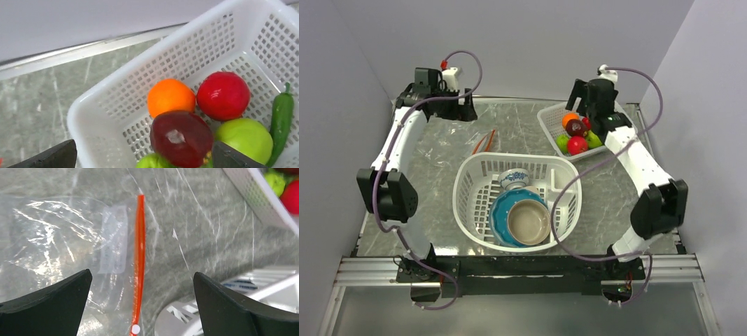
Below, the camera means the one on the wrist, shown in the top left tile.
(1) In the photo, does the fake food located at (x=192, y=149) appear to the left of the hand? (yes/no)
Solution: No.
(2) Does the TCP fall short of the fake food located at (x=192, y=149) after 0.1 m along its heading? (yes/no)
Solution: No.
